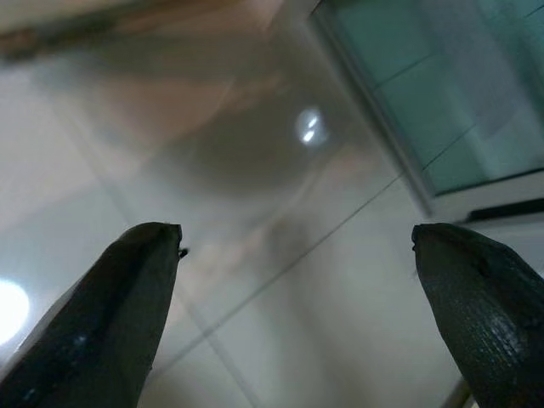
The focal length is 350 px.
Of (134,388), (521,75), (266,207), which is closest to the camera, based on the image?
(134,388)

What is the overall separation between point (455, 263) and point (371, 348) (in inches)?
34.65

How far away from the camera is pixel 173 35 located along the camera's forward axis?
0.833 meters

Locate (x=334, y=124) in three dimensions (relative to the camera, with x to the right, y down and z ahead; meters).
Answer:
(0.165, -0.195, 0.897)

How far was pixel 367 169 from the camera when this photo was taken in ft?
2.977

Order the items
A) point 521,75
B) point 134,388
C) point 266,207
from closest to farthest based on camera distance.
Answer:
point 134,388, point 266,207, point 521,75

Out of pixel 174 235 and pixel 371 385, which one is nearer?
pixel 174 235

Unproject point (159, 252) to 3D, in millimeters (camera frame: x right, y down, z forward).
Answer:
(-26, 12, 80)

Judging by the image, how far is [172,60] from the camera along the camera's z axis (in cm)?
82.8

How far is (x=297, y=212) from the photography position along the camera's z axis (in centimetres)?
84.3

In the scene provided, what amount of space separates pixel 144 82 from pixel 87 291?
85.3 cm

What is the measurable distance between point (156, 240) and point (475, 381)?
0.249 feet

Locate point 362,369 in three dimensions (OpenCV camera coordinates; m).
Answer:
(0.226, 0.421, 0.844)

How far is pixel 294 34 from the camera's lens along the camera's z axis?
2.935 feet

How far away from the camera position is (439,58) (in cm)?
105.3

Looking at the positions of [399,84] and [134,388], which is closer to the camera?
[134,388]

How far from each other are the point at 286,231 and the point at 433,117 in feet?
1.844

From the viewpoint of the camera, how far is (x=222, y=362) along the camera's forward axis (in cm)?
72.1

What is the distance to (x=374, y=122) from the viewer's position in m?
0.936

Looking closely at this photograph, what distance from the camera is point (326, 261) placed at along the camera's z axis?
84.3cm

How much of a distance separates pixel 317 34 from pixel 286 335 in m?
0.771

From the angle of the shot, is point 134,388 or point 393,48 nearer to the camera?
point 134,388

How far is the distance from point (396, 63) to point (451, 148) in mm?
295
